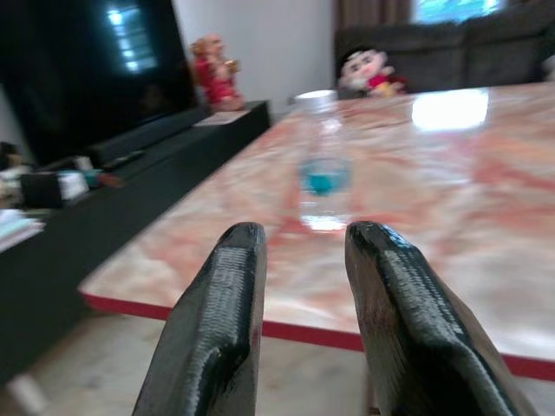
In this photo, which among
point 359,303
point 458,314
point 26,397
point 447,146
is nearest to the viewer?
point 458,314

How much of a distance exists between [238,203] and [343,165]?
0.172 m

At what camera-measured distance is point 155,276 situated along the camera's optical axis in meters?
0.348

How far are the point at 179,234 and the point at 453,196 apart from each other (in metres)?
0.320

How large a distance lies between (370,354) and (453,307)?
2.7 cm

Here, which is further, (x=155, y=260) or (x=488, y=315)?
(x=155, y=260)

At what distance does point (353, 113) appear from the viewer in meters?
0.845

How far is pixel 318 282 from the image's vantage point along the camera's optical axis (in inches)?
11.85

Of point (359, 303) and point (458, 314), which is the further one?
point (359, 303)

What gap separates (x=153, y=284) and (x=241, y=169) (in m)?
0.304

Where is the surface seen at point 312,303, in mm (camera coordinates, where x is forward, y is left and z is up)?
(280, -26, -76)

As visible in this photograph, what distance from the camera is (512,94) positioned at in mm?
841

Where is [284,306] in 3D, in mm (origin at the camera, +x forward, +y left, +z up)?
(281, -4, -79)

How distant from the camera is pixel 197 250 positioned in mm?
381

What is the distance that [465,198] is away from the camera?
395 millimetres

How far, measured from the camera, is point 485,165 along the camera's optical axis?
1.519 feet

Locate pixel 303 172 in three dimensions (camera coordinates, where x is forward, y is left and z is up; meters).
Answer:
(0.357, -0.025, 0.034)

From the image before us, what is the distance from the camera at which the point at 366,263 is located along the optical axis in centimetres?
7.9

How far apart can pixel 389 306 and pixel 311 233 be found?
311 millimetres

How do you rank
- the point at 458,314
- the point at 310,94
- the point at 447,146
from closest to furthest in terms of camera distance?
the point at 458,314, the point at 310,94, the point at 447,146

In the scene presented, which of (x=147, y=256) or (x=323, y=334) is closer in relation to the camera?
(x=323, y=334)

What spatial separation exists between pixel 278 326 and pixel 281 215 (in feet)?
0.569

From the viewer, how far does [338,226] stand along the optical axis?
374mm
